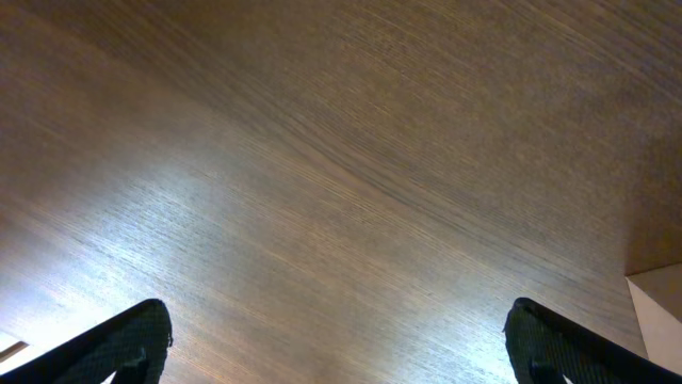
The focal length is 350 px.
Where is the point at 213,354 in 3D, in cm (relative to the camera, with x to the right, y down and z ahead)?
(-14.5, 18.2, 38.7)

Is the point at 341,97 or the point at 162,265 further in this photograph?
the point at 162,265

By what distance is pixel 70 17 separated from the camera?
0.293 meters

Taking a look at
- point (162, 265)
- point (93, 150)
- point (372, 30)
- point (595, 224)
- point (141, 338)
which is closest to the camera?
point (141, 338)

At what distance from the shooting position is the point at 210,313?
369 mm

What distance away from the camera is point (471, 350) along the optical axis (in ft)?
1.103

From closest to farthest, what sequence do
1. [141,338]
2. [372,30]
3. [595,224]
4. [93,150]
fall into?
[141,338], [372,30], [595,224], [93,150]

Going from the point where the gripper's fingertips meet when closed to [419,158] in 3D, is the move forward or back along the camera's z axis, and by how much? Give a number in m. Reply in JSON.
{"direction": "forward", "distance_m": 0.191}

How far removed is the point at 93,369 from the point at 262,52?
0.260 meters

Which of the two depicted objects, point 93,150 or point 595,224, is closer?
point 595,224

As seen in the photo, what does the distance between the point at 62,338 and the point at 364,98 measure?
0.459m

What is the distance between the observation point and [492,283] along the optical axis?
0.311 metres

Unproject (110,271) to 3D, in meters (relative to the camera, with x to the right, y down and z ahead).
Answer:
(-0.252, 0.085, 0.372)

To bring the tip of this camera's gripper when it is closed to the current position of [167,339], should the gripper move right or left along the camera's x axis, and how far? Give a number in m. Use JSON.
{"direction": "left", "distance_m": 0.047}

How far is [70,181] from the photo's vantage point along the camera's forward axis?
34.4cm

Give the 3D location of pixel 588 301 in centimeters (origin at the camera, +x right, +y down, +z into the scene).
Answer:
(21.8, 9.6, 30.3)

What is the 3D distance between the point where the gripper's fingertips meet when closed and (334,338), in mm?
285

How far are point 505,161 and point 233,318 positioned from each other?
0.306 m

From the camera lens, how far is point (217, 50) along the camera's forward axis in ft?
0.931

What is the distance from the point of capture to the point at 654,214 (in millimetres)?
273

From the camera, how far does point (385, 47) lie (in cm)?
26.5

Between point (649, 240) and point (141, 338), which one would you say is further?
point (649, 240)

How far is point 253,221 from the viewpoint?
0.327 meters

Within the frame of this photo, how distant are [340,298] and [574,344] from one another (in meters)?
0.284

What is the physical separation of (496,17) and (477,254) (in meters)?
0.190

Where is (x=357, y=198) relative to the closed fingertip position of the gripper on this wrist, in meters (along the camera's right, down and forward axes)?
(0.014, -0.029, 0.210)

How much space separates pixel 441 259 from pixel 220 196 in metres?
0.212
